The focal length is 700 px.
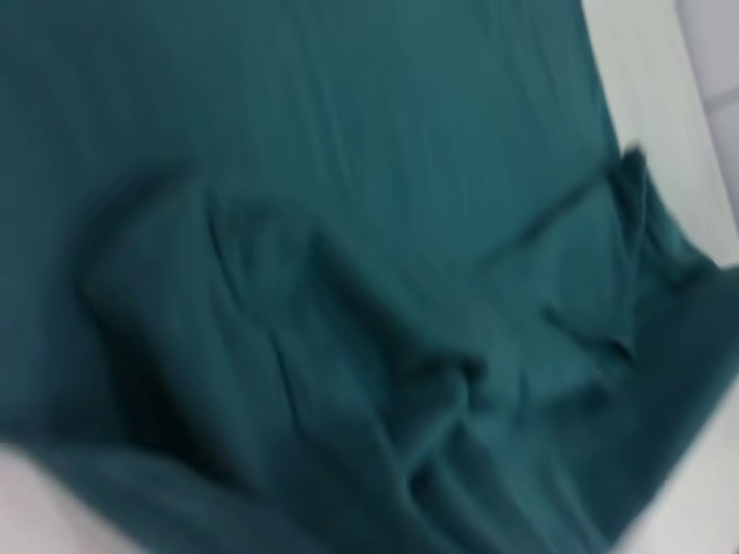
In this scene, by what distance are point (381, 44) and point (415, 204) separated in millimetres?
90

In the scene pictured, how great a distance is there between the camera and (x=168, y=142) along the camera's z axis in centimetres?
26.4

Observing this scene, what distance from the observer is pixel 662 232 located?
590 mm

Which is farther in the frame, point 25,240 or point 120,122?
point 120,122

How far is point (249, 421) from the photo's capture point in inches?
9.82

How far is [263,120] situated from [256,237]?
5.6 cm

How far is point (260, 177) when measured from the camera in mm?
294

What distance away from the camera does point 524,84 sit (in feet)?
1.629

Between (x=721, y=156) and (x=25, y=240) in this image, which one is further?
(x=721, y=156)

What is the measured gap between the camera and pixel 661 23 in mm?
782

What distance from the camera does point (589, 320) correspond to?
1.569 feet

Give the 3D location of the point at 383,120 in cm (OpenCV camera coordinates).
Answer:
(1.2, -8.4, 36.7)

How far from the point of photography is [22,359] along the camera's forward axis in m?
0.210

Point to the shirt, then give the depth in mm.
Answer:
(348, 231), 324 mm

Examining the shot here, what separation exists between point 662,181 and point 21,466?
60.9cm

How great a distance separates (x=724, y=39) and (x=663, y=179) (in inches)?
9.11

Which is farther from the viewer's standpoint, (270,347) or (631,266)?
(631,266)

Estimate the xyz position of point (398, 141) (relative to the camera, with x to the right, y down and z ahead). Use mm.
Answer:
(20, -75, 373)
